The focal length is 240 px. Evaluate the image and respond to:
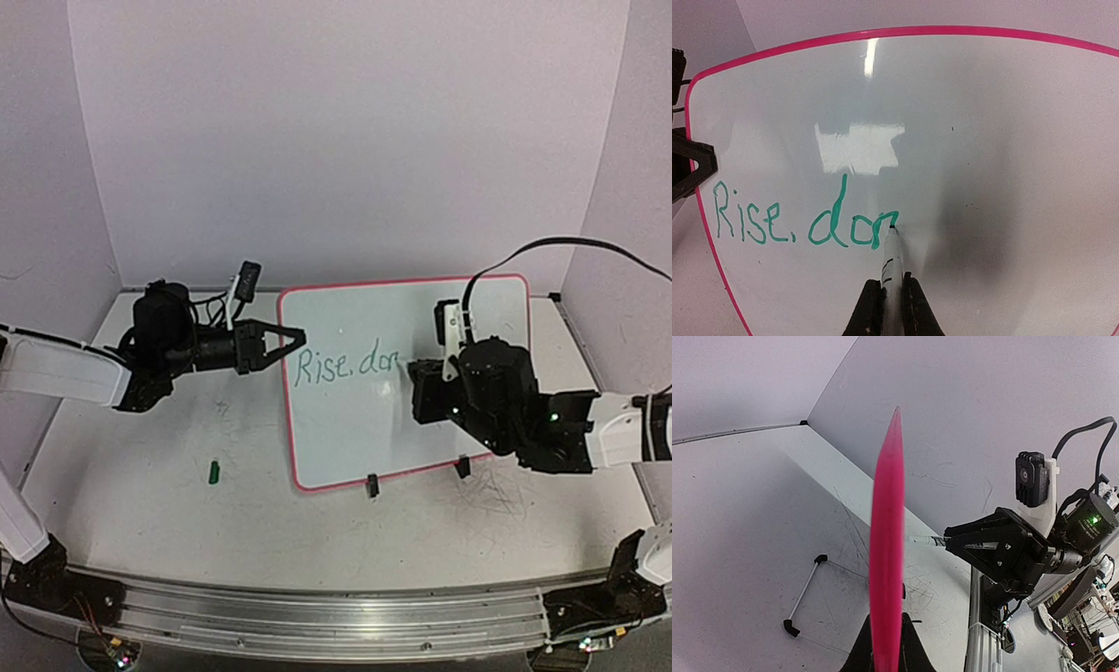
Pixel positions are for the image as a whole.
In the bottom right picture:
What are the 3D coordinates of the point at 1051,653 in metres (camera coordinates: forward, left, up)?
(0.562, -0.552, -0.523)

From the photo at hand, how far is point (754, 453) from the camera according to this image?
468mm

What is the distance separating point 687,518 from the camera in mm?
262

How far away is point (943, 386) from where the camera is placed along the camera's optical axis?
617 mm

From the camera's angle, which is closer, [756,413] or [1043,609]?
[756,413]

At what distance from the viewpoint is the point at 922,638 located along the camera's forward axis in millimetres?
377

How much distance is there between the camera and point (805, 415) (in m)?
0.767

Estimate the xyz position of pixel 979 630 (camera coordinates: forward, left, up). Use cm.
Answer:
(45.9, -20.4, -29.5)

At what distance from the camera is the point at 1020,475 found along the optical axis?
0.231 meters

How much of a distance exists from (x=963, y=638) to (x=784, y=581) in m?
0.373

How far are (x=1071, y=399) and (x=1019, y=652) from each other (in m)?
0.706

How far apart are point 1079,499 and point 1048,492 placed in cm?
7.3

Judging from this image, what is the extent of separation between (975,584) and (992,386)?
555 mm

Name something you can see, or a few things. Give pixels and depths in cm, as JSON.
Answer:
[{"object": "marker", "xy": [927, 541], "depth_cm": 24.2}]

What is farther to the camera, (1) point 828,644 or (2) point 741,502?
(2) point 741,502

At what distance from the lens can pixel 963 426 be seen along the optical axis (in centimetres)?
63.1

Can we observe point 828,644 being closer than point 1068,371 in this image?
Yes

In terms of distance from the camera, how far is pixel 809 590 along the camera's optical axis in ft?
1.060
